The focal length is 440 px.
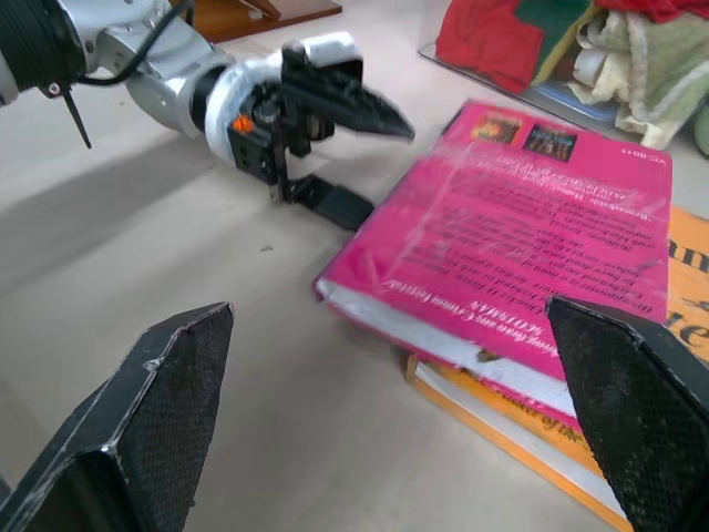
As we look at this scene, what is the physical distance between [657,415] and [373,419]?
0.161 metres

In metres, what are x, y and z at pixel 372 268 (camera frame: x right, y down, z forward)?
(0.013, 0.001, 0.229)

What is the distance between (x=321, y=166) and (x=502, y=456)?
0.235 metres

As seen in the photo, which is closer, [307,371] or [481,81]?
[307,371]

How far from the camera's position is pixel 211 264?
272mm

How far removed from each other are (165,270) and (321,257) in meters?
0.096

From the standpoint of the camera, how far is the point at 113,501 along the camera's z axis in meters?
0.058

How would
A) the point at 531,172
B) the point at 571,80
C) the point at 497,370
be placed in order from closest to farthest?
the point at 497,370 < the point at 531,172 < the point at 571,80

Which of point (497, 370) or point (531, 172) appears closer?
point (497, 370)

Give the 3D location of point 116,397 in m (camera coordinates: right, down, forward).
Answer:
(-0.033, 0.019, 0.062)

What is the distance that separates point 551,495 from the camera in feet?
0.638

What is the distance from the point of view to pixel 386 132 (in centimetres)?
23.3

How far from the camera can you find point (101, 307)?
24.6 centimetres

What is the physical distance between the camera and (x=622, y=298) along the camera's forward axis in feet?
0.690

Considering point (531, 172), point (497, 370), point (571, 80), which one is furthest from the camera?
point (571, 80)

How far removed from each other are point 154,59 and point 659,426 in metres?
0.300

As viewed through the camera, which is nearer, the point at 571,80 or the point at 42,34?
the point at 42,34

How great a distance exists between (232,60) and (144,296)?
16.4 centimetres

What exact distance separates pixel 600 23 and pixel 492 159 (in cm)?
23.5

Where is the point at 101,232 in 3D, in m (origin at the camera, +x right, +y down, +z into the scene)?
(-0.161, -0.022, 0.283)

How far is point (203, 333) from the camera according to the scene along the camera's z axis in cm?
8.4

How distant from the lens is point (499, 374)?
0.658ft

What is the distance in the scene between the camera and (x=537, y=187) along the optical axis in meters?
0.268
